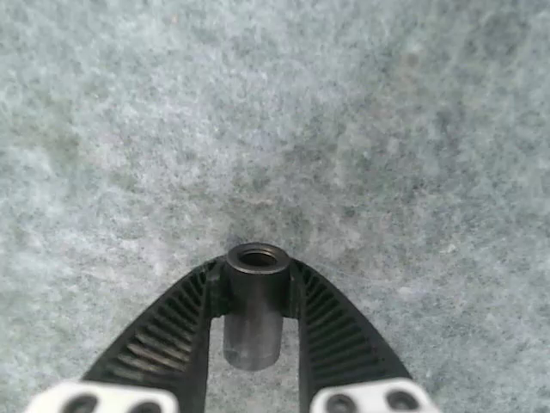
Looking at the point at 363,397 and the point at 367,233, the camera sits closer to the point at 363,397.
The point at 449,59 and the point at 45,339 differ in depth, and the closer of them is the point at 449,59.
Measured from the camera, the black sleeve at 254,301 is 11.0 cm away.
